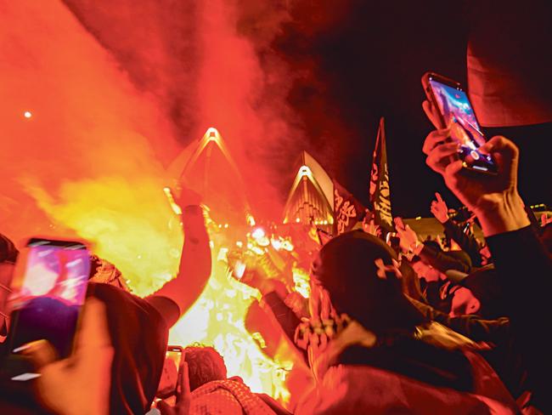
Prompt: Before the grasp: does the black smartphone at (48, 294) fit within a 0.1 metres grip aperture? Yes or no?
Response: Yes.

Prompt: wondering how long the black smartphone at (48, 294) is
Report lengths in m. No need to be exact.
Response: Roughly 0.15 metres.

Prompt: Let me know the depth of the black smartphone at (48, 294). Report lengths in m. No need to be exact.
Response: Roughly 0.53 metres.

